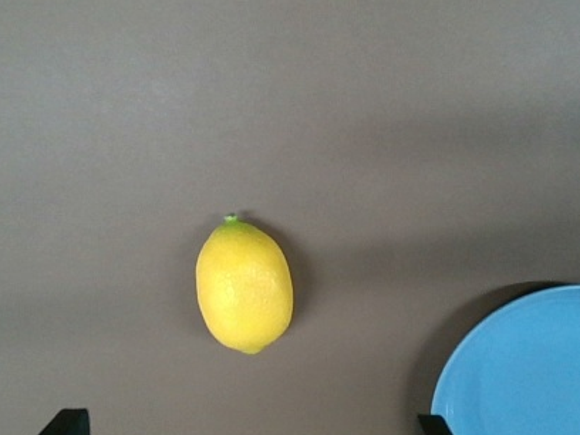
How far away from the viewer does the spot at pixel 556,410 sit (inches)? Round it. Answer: Approx. 16 inches
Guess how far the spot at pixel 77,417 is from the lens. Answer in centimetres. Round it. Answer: Approx. 14 centimetres
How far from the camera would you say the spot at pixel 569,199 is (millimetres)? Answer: Approx. 384 millimetres
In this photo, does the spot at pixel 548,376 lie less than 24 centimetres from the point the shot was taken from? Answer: No
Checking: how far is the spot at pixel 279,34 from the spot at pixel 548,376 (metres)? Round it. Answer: Approx. 0.31 metres
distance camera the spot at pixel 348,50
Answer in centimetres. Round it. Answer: Approx. 37 centimetres
